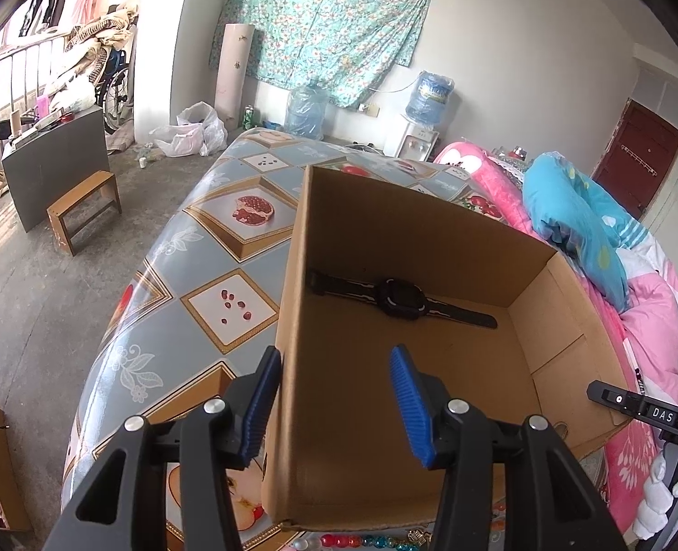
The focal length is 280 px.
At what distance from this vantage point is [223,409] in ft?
0.227

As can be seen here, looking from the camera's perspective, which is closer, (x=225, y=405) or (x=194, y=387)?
(x=225, y=405)

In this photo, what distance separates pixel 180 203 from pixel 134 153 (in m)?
0.711

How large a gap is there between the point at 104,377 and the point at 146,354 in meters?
0.043

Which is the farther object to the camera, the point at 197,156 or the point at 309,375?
the point at 197,156

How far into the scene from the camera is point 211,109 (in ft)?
4.530

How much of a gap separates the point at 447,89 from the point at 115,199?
1978mm

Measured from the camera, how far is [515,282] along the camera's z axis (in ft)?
0.965

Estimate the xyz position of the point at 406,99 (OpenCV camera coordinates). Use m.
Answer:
(0.495, -1.286, 1.717)

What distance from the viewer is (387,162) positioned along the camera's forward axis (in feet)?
1.864

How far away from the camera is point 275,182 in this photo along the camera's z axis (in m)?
0.385

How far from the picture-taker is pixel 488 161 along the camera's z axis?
0.707 metres

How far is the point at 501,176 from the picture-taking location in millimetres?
649

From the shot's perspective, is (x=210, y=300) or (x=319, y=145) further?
(x=319, y=145)

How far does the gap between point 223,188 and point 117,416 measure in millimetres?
300

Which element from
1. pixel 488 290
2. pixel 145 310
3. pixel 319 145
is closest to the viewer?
pixel 145 310

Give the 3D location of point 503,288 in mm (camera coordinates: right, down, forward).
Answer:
(202, 15, 301)

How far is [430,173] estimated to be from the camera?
1.970 feet

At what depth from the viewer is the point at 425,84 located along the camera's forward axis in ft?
4.877

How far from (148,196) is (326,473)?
1.280 meters

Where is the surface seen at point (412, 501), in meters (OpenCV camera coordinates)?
(0.054, 0.161, 0.148)

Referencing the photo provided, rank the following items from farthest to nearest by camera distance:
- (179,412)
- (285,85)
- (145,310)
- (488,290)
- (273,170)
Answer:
(285,85), (273,170), (488,290), (145,310), (179,412)

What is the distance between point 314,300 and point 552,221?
0.495 meters
